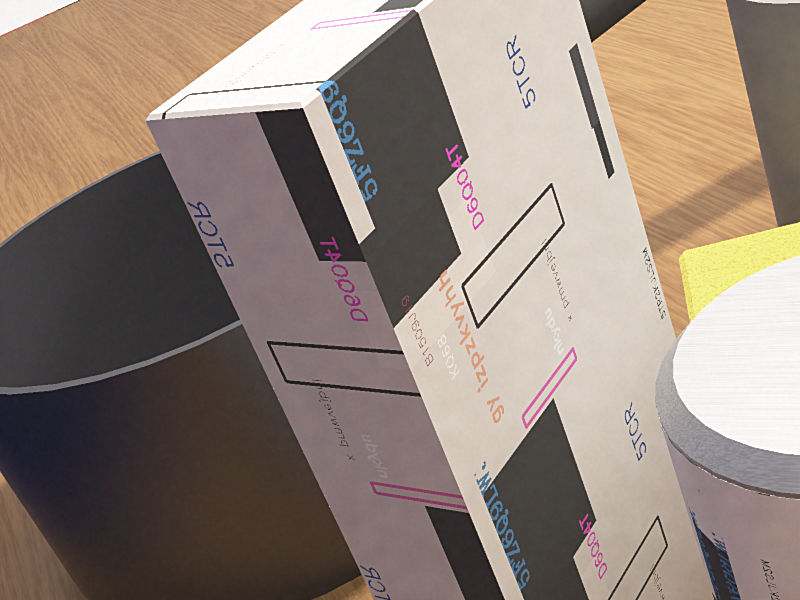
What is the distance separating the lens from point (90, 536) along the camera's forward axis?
38.7 cm

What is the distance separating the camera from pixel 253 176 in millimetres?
218

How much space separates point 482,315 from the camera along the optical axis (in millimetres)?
243

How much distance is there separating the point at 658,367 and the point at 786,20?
0.15 meters

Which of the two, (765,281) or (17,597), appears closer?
(765,281)

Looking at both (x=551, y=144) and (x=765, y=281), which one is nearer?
(x=765, y=281)

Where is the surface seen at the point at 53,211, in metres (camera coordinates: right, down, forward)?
(-0.129, -0.033, 0.479)

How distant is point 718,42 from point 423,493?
1.513ft

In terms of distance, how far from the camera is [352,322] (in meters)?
0.23

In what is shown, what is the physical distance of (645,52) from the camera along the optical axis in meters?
0.67

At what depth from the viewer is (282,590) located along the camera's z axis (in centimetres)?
38.7

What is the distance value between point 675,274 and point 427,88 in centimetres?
26.9

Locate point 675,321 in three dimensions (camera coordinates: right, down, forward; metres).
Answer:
(0.096, 0.007, 0.450)

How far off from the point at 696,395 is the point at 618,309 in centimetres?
7.8

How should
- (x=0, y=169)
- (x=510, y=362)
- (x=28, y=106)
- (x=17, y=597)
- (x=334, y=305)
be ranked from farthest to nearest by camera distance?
(x=28, y=106), (x=0, y=169), (x=17, y=597), (x=510, y=362), (x=334, y=305)

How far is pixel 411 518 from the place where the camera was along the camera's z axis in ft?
0.83

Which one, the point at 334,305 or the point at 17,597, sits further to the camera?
the point at 17,597

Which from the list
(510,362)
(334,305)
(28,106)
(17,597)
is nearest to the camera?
(334,305)

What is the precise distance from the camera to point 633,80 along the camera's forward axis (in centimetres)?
64.3

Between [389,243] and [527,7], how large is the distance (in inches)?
2.46

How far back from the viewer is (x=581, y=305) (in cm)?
27.1

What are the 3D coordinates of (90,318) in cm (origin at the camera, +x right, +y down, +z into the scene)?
(-11.8, 0.7, 49.4)

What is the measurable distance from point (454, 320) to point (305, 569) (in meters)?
0.17
